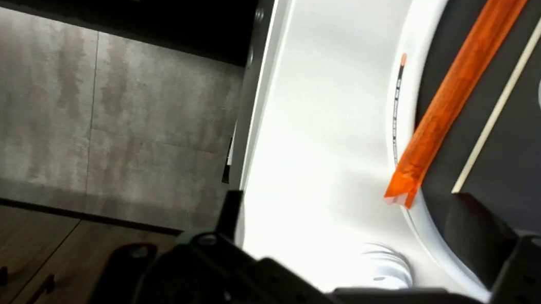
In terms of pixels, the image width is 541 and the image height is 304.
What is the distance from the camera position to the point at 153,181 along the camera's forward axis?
1242 mm

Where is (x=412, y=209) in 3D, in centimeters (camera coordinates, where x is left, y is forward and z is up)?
(-11.7, 30.8, -4.7)

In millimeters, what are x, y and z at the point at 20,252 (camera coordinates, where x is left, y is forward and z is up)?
(652, 984, -264)

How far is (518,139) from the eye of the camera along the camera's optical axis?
297mm

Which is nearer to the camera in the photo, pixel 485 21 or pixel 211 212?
pixel 485 21

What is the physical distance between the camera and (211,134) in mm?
1195

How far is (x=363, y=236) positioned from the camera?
0.344 metres

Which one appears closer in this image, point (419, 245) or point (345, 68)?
point (345, 68)

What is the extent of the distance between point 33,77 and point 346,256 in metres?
1.124

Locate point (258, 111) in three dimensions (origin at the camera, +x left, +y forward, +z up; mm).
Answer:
(10, 319, 34)

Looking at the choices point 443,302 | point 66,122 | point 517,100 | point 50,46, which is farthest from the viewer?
point 66,122

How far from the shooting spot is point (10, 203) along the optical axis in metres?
1.204

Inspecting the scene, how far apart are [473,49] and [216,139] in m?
0.990

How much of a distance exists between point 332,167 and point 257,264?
23.5 centimetres

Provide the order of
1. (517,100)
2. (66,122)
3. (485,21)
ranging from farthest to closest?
(66,122) > (517,100) > (485,21)

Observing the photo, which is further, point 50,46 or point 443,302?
point 50,46

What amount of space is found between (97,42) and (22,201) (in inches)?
23.37

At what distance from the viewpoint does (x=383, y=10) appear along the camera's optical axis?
282 mm

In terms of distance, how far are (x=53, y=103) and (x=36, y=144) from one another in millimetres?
152

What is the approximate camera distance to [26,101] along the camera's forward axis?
1137 mm

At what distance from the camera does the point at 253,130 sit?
322mm

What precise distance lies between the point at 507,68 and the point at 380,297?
0.838ft

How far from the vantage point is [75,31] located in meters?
1.076
